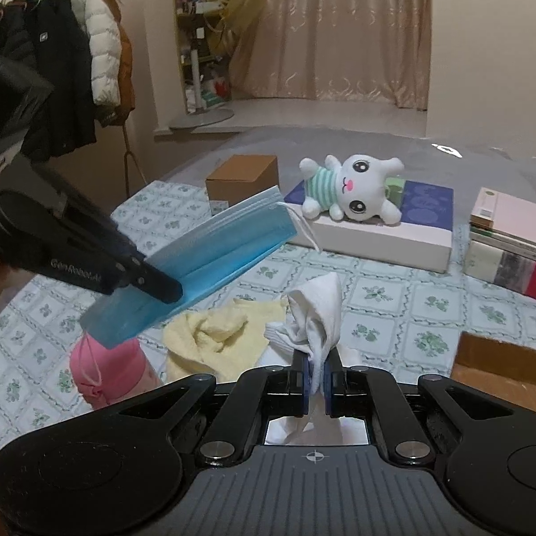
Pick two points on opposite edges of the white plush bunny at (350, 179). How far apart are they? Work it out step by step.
Actual size ≈ 11.8 cm
Endpoints: (348, 217), (352, 155)
Size in the image = √((352 - 348)² + (217 - 155)²) = 62 px
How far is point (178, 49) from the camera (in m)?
1.568
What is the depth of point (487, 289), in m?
0.543
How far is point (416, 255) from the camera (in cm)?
58.0
